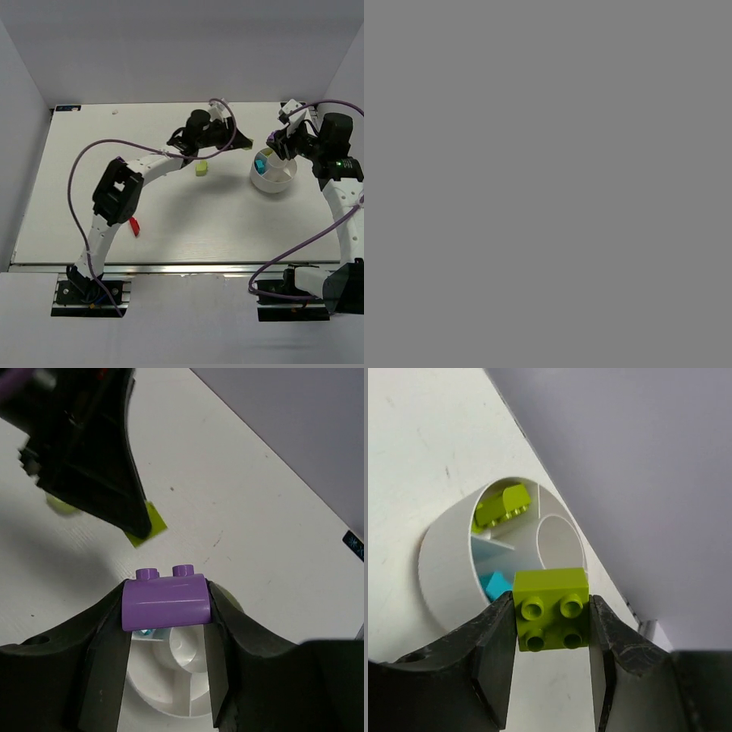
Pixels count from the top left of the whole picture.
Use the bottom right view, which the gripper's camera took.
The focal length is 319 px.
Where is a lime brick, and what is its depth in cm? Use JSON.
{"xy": [551, 609], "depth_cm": 13.3}
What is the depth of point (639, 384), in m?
0.422
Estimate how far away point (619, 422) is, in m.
0.461
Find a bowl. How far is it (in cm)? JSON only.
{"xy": [445, 558], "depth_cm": 23.5}
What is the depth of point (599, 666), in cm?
9.6
